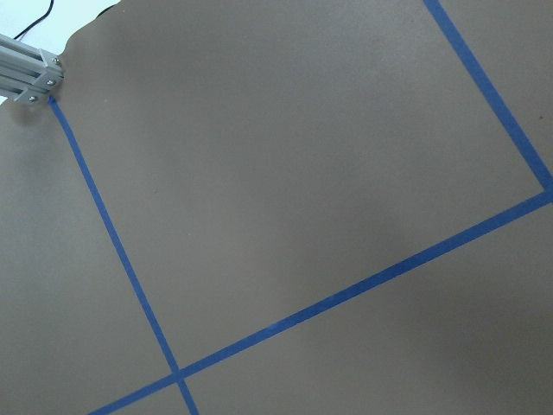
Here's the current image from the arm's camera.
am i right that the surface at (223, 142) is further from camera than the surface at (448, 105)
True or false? true
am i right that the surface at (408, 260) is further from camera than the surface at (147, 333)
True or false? false
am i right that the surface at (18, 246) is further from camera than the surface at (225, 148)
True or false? true
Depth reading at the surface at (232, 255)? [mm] 408 millimetres
